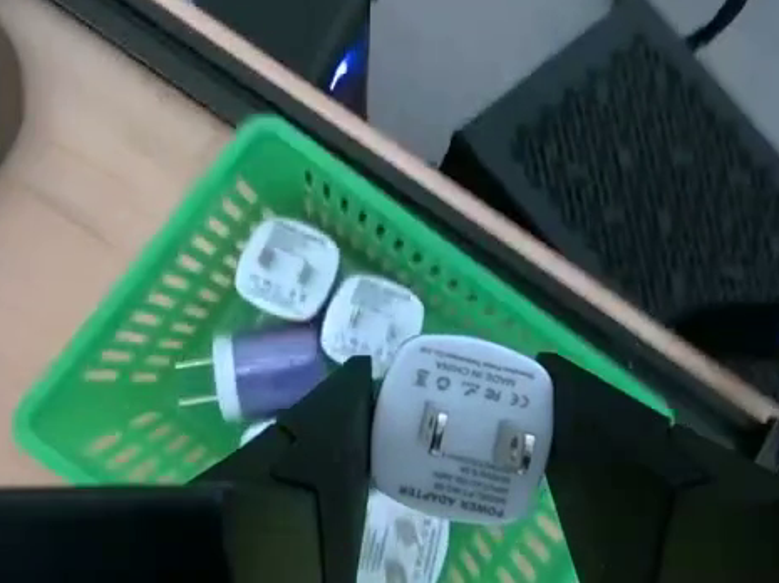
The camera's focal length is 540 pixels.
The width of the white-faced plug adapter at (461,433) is 2.7 cm.
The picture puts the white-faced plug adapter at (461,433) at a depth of 8.2 cm.
